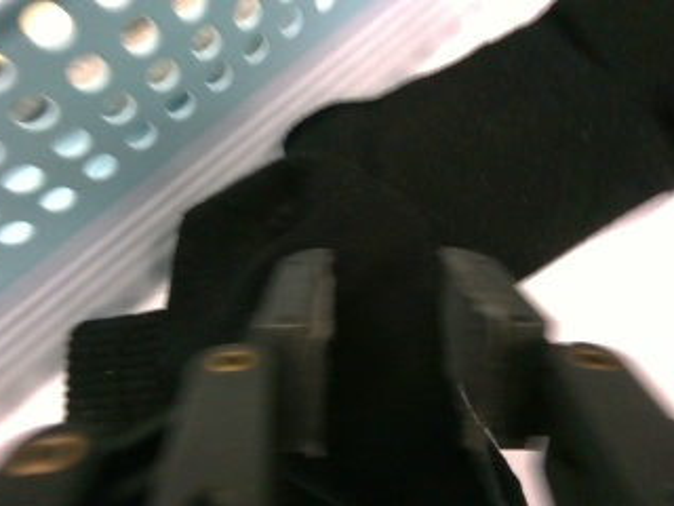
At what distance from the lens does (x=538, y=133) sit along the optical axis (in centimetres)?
14.7

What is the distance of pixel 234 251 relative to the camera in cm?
12.6

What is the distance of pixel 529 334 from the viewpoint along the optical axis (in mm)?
71

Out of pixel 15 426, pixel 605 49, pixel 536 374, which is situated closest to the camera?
pixel 536 374

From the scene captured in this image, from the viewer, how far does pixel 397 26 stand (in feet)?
0.562

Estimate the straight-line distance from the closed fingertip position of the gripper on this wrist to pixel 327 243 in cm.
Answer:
2.0

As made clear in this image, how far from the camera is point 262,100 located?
0.164m

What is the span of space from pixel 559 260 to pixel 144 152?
13.5 centimetres

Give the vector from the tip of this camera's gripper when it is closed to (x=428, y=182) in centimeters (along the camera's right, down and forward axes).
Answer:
(1.6, -2.9, 2.7)

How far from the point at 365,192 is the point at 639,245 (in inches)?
3.76

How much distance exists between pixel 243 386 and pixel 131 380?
6.3 cm

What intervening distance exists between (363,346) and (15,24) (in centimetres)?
9.7

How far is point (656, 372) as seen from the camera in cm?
14.0

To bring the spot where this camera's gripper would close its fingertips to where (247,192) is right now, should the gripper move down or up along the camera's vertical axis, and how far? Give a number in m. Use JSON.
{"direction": "up", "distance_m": 0.025}

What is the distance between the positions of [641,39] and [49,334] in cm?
22.5

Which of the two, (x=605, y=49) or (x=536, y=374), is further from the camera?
(x=605, y=49)

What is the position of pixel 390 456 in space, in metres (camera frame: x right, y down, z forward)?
(0.012, 0.045, 0.101)

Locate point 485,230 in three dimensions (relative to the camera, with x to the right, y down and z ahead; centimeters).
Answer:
(4.4, -0.7, 13.5)

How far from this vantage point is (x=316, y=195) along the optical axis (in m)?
0.130

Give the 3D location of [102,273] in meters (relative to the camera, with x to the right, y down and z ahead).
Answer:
(-0.076, 0.007, 0.150)

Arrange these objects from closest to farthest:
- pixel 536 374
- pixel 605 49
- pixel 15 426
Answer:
pixel 536 374 < pixel 15 426 < pixel 605 49

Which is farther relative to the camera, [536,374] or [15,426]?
[15,426]

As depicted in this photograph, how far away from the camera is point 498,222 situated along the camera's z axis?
0.445 feet

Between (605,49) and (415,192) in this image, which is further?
(605,49)

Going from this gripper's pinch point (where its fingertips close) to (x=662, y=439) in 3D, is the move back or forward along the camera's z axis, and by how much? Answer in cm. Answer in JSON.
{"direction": "back", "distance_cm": 6.1}

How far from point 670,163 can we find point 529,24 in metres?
0.071

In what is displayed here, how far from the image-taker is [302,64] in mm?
168
